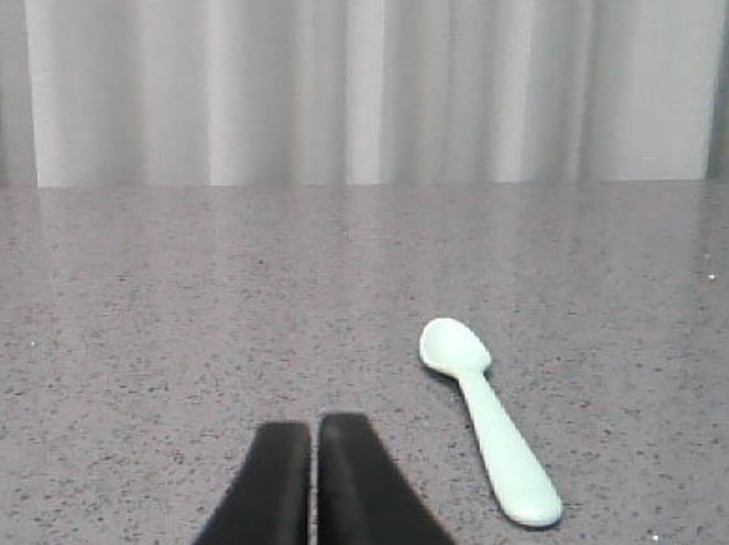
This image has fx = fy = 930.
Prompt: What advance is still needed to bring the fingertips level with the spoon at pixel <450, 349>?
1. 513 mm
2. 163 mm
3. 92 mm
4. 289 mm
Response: 4. 289 mm

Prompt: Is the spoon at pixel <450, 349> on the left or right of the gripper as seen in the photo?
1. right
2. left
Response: 1. right

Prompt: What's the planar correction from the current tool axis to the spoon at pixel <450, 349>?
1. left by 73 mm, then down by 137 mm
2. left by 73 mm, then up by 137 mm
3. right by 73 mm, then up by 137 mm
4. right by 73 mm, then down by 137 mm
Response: 4. right by 73 mm, then down by 137 mm

